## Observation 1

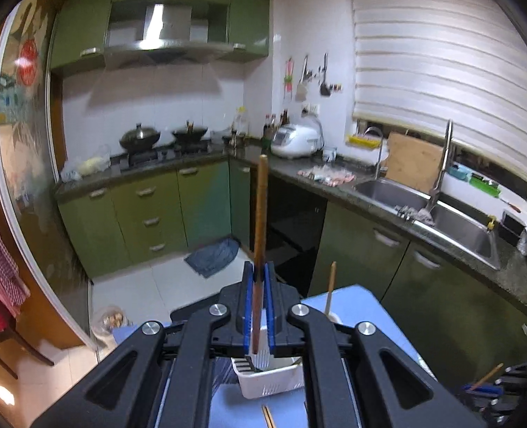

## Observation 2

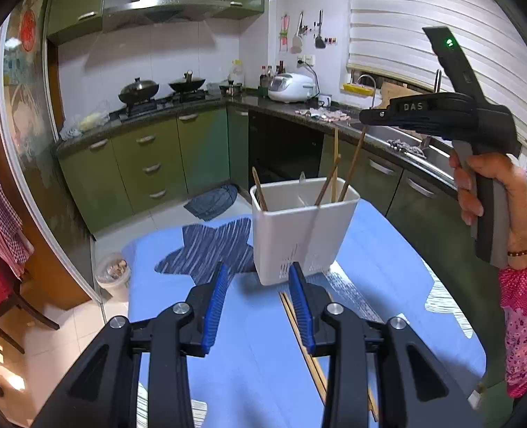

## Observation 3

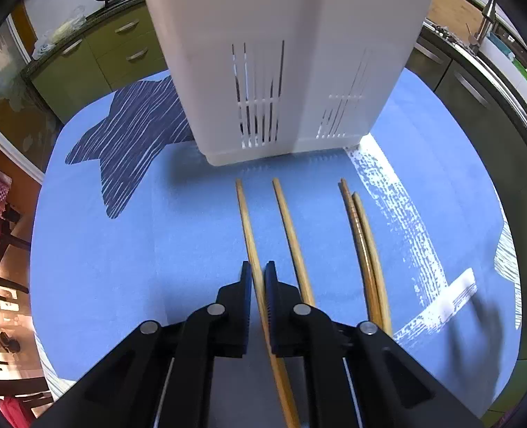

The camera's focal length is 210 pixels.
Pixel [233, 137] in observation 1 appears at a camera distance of 1.665 m.
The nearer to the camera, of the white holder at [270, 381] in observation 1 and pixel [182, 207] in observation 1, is the white holder at [270, 381] in observation 1.
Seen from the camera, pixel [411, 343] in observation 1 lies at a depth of 0.645 m.
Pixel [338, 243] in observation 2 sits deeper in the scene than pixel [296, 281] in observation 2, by 0.220 m.
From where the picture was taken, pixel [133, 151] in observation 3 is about 0.166 m away.
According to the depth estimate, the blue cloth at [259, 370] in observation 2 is 0.230 m from the camera.
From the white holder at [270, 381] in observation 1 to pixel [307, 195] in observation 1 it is 0.866 m.
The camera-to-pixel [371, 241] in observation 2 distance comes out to 0.428 m.
